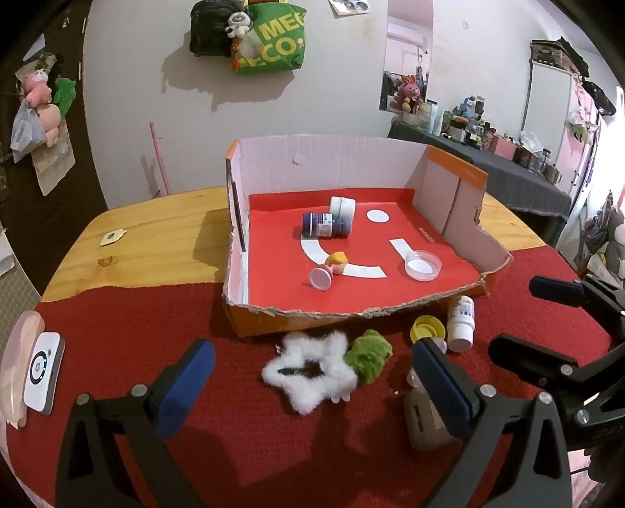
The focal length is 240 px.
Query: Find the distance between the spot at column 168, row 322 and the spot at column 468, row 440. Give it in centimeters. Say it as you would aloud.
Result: Twenty-three centimetres.
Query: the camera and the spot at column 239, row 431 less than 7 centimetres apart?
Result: No.
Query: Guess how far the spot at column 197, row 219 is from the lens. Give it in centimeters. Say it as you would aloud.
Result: Thirty-three centimetres.
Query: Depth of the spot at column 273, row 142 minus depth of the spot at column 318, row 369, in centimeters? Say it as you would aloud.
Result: Eleven centimetres.
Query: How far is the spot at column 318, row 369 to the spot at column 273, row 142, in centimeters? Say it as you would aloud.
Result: Twenty-six centimetres.
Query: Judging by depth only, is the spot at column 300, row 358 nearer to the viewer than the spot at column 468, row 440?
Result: No.
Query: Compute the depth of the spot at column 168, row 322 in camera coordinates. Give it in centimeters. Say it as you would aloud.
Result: Nineteen centimetres.
